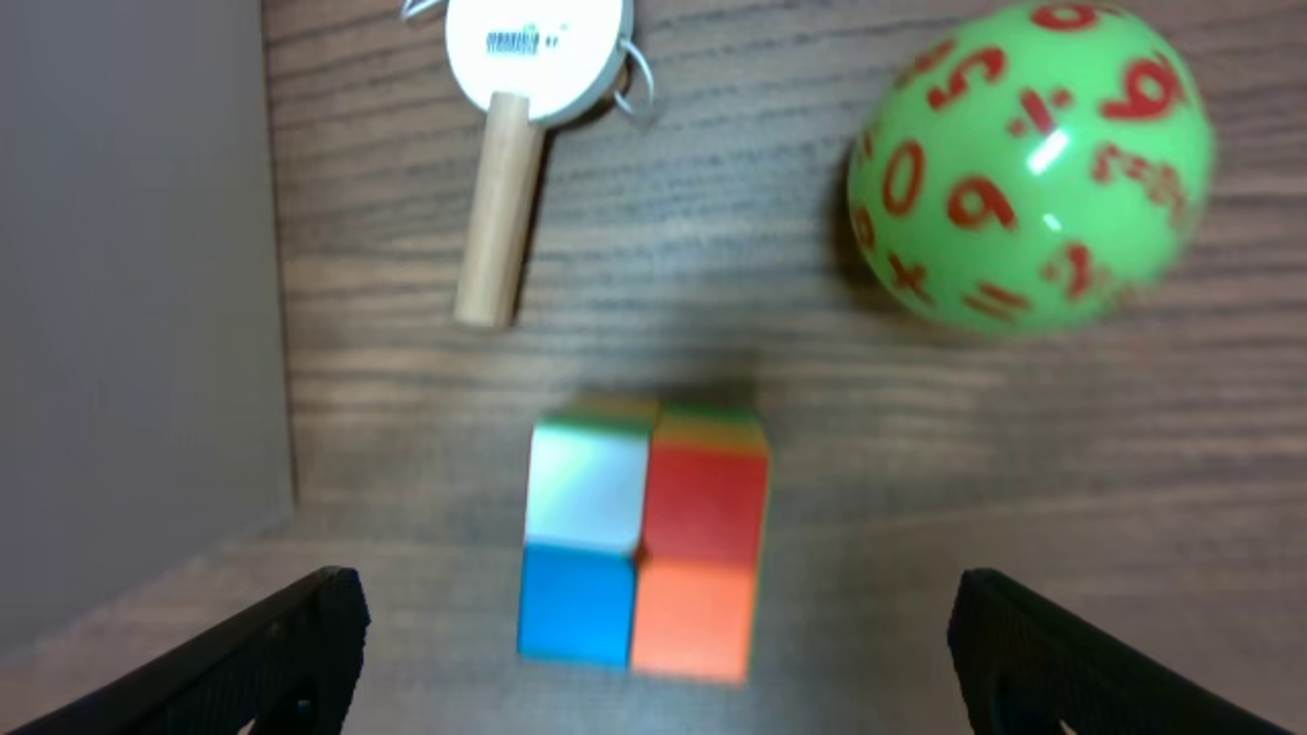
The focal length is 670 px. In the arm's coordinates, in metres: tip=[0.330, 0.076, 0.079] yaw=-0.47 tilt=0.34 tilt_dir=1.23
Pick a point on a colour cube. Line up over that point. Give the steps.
Colour cube: pixel (646, 482)
Where the gripper would land: (656, 517)
Error right in the image ≈ -0.003 m
Error up in the image ≈ 0.008 m
Image right, in the arm's axes = (cos(yaw), sin(yaw)) = (cos(-0.47), sin(-0.47)) = (0.892, -0.453)
Image up, in the arm's axes = (-sin(yaw), cos(yaw)) = (0.453, 0.892)
Move = error right × image right + error up × image up = -0.003 × (0.892, -0.453) + 0.008 × (0.453, 0.892) = (0.001, 0.008) m
Goal = tip + move = (0.330, 0.076) + (0.001, 0.008) = (0.331, 0.084) m
Length of the move = √(0.001² + 0.008²) = 0.008 m
Already lined up (within 0.02 m)? 0.008 < 0.02, so yes
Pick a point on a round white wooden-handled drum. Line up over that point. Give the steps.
Round white wooden-handled drum: pixel (538, 50)
Where the gripper would land: (656, 517)
Error right in the image ≈ -0.031 m
Error up in the image ≈ 0.105 m
Image right, in the arm's axes = (cos(yaw), sin(yaw)) = (cos(-0.47), sin(-0.47)) = (0.892, -0.453)
Image up, in the arm's axes = (-sin(yaw), cos(yaw)) = (0.453, 0.892)
Move = error right × image right + error up × image up = -0.031 × (0.892, -0.453) + 0.105 × (0.453, 0.892) = (0.020, 0.108) m
Goal = tip + move = (0.330, 0.076) + (0.020, 0.108) = (0.350, 0.184) m
Length of the move = √(0.020² + 0.108²) = 0.110 m
Already lined up (within 0.02 m)? 0.110 ≥ 0.02, so no
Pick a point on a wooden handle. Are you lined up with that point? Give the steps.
Wooden handle: pixel (515, 139)
Where the gripper would land: (656, 517)
Error right in the image ≈ -0.037 m
Error up in the image ≈ 0.084 m
Image right, in the arm's axes = (cos(yaw), sin(yaw)) = (cos(-0.47), sin(-0.47)) = (0.892, -0.453)
Image up, in the arm's axes = (-sin(yaw), cos(yaw)) = (0.453, 0.892)
Move = error right × image right + error up × image up = -0.037 × (0.892, -0.453) + 0.084 × (0.453, 0.892) = (0.005, 0.092) m
Goal = tip + move = (0.330, 0.076) + (0.005, 0.092) = (0.335, 0.168) m
Length of the move = √(0.005² + 0.092²) = 0.092 m
Lined up (within 0.02 m)? 0.092 ≥ 0.02, so no
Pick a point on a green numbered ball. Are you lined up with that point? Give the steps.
Green numbered ball: pixel (1036, 143)
Where the gripper would land: (656, 517)
Error right in the image ≈ 0.063 m
Error up in the image ≈ 0.070 m
Image right, in the arm's axes = (cos(yaw), sin(yaw)) = (cos(-0.47), sin(-0.47)) = (0.892, -0.453)
Image up, in the arm's axes = (-sin(yaw), cos(yaw)) = (0.453, 0.892)
Move = error right × image right + error up × image up = 0.063 × (0.892, -0.453) + 0.070 × (0.453, 0.892) = (0.088, 0.034) m
Goal = tip + move = (0.330, 0.076) + (0.088, 0.034) = (0.418, 0.110) m
Length of the move = √(0.088² + 0.034²) = 0.094 m
Lined up (within 0.02 m)? 0.094 ≥ 0.02, so no
